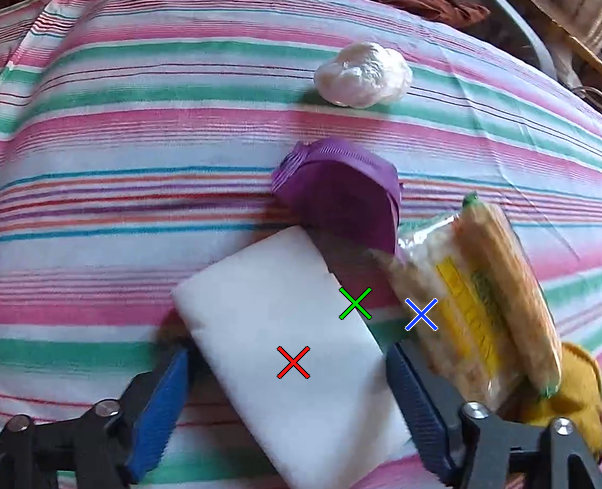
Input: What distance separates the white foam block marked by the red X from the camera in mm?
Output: about 106 millimeters
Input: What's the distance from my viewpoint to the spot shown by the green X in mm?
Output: about 142 millimeters
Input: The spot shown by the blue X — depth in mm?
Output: about 131 millimeters
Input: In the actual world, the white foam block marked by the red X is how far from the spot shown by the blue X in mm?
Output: about 60 millimeters
